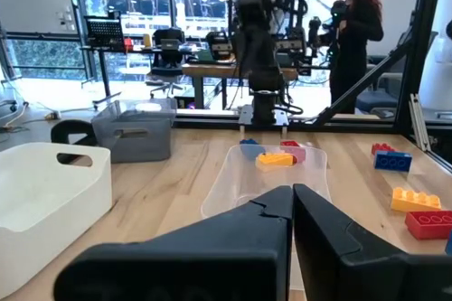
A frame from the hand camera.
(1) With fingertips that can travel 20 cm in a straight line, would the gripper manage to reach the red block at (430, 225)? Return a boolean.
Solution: false
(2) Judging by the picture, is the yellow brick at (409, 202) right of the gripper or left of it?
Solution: right
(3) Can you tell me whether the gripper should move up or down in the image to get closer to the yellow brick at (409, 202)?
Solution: down
